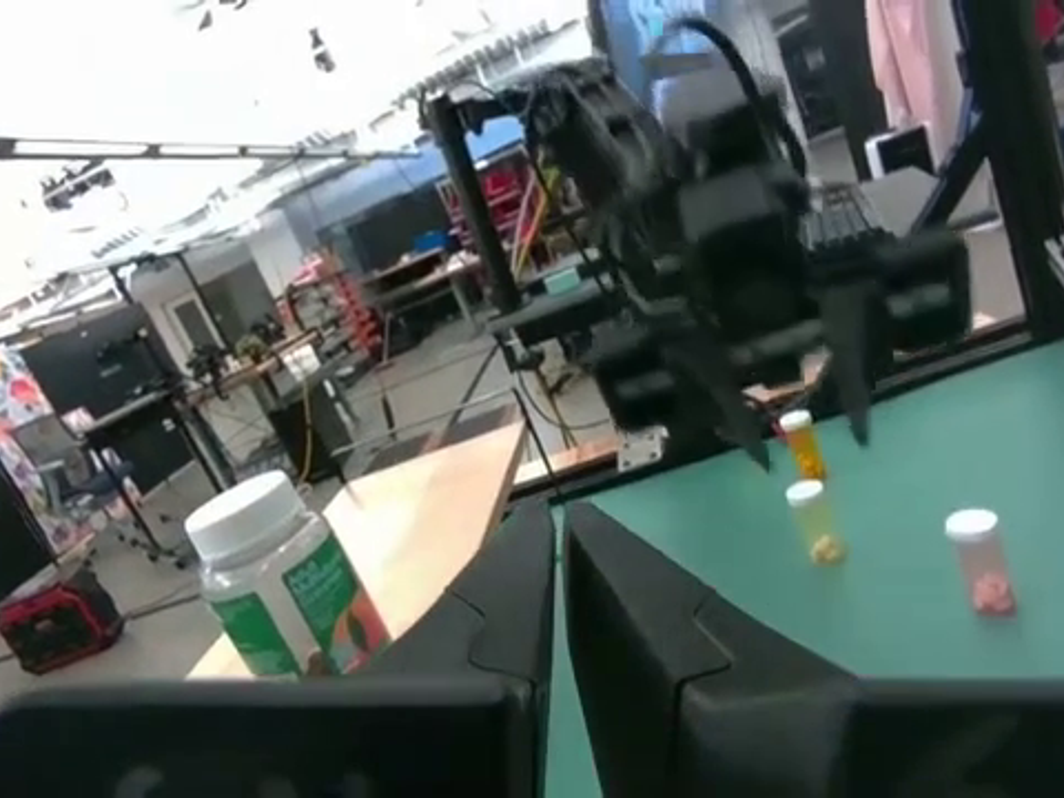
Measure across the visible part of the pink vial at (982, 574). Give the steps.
Physical size ≈ 6.5 cm
Edge pixels: (967, 511), (992, 615)
Size in pixels = √((992 - 967)² + (615 - 511)²) = 107 px
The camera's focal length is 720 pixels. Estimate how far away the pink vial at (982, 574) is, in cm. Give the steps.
Depth = focal length · physical size / size in pixels = 720 · 6.5 / 107 = 43.7 cm
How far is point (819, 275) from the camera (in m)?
0.348
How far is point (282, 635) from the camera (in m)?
0.351
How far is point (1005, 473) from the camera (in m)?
0.550
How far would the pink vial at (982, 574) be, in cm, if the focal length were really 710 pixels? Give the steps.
Depth = focal length · physical size / size in pixels = 710 · 6.5 / 107 = 43.1 cm
